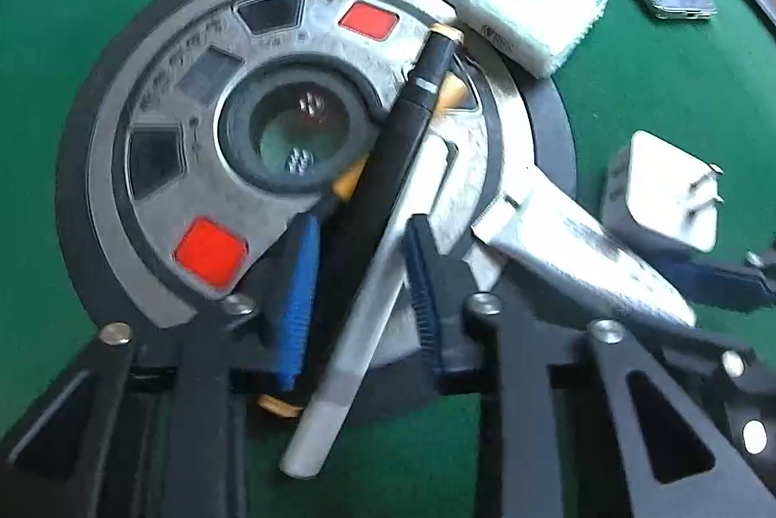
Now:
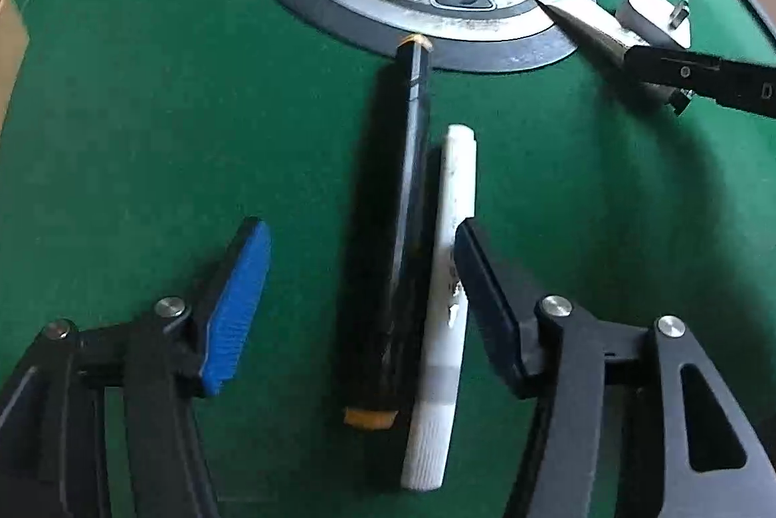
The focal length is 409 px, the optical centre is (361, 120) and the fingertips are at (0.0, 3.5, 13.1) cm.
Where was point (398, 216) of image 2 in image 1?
out of view
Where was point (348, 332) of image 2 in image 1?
out of view
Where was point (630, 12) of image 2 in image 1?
[627, 221]
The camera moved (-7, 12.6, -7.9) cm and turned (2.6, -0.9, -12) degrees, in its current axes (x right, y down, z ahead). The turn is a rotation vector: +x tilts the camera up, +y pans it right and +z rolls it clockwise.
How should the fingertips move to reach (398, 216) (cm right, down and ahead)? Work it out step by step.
In image 1: out of view, so can't triangulate
Depth ≈ 13.2 cm
Right of the camera = (x − centre x) × depth / focal length = (398 − 361) × 13.2 / 409 = 1.2 cm
Down from the camera = (y − centre y) × depth / focal length = (216 − 120) × 13.2 / 409 = 3.1 cm
Offset = (right, down, depth) − fingertips = (1.2, 3.1, 13.2) − (0.0, 3.5, 13.1) = (1.2, -0.4, 0.1) cm
Between the fingers? yes
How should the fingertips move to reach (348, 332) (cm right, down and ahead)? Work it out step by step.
In image 1: out of view, so can't triangulate
Depth ≈ 11.8 cm
Right of the camera ≈ -0.4 cm
Down from the camera ≈ 6.8 cm
Offset = (right, down, depth) − fingertips = (-0.4, 6.8, 11.8) − (0.0, 3.5, 13.1) = (-0.4, 3.3, -1.3) cm
Between the fingers? no
